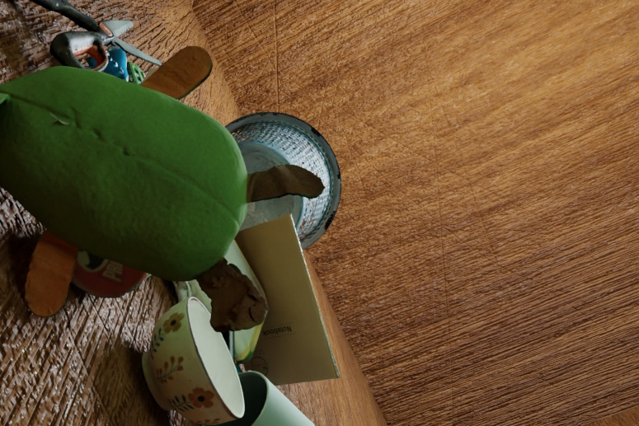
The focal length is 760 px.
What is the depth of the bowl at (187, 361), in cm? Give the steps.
Edges: (179, 301), (230, 421)
True span: about 11.4 cm
Span in the image = sqrt((230 - 179)^2 + (421 - 301)^2) = 130 px
Distance = focal length * true span / span in the image = 760 * 11.4 / 130 = 66.6 cm
